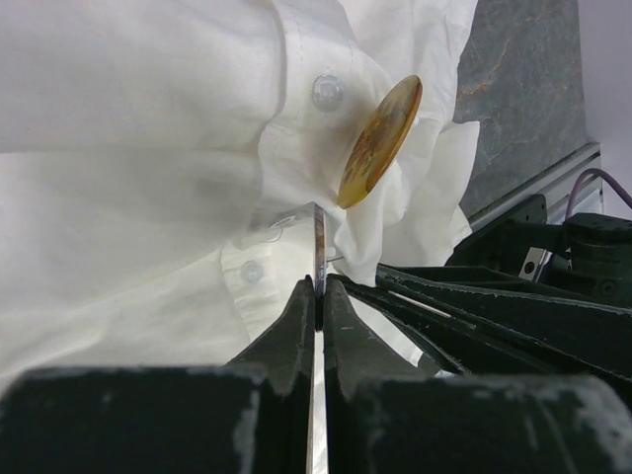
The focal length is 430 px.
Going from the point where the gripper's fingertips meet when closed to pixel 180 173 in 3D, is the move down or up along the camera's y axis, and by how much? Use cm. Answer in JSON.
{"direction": "up", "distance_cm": 5.1}

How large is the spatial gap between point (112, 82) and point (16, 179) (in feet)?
0.188

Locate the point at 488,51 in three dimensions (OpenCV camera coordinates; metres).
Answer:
(0.168, -0.180, 0.409)

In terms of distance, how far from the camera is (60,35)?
0.584 feet

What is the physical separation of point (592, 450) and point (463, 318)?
0.414ft

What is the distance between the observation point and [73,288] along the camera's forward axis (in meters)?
0.196

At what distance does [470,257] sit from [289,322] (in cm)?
33.7

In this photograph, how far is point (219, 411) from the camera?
0.104ft

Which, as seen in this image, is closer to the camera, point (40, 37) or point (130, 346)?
point (40, 37)

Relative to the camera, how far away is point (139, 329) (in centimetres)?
21.3

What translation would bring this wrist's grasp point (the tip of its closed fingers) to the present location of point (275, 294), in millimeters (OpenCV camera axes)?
(-25, 14, 95)

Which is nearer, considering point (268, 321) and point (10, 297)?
point (10, 297)

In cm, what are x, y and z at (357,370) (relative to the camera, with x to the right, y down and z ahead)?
(0.7, 2.4, 7.5)

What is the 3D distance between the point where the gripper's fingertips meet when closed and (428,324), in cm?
4.1

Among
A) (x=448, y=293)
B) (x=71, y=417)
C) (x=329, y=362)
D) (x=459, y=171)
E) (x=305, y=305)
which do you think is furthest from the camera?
(x=459, y=171)

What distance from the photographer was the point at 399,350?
32.2 cm

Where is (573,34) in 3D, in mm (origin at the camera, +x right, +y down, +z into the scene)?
(327, -258, 528)

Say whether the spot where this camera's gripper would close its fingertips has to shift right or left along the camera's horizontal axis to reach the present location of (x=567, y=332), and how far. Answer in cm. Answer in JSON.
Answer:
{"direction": "right", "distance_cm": 7.8}

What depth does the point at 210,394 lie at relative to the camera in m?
0.033

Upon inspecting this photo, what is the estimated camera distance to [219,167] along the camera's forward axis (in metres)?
0.214

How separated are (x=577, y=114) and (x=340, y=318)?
23.30 inches

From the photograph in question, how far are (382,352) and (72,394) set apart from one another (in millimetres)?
62

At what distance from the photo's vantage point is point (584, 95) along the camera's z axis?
589 mm

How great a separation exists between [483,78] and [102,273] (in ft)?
1.222

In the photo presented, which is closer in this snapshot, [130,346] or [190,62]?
[190,62]

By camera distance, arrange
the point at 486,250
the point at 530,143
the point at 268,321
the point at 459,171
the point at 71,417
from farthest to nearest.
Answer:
the point at 530,143 > the point at 486,250 > the point at 459,171 > the point at 268,321 > the point at 71,417

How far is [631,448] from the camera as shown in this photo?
0.029 metres
